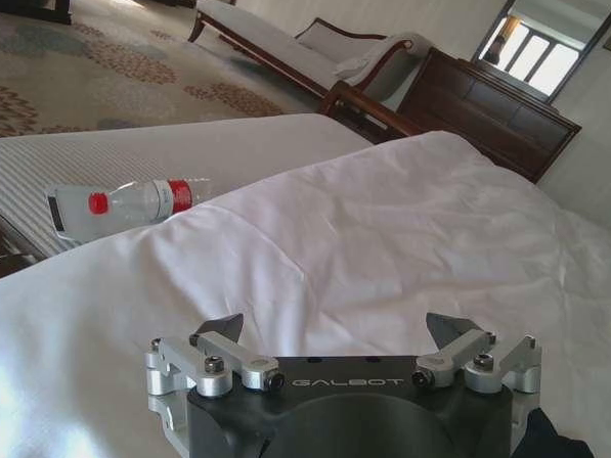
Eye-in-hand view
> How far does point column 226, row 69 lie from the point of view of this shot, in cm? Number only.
324.4
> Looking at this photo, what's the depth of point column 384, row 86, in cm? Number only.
302.4
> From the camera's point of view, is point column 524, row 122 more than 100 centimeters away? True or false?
True
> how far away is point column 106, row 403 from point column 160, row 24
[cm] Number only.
392.6
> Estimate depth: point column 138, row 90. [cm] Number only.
220.4
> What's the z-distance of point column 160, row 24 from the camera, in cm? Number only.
348.6
